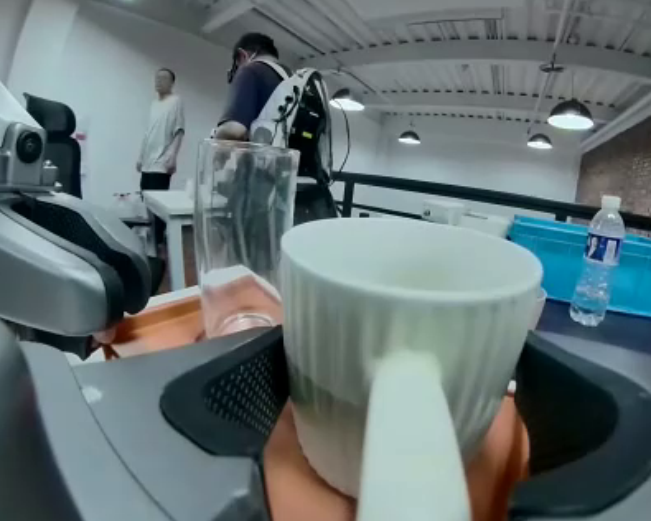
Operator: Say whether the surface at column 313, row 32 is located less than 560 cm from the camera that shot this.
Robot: Yes
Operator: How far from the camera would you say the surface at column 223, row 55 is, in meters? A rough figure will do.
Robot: 2.92 m
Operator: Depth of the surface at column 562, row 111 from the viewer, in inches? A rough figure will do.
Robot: 56 in
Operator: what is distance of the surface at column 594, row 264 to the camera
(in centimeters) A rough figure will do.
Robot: 26 cm
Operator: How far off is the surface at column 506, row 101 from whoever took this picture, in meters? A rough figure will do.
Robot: 2.92 m
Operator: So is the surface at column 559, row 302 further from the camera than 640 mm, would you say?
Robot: No
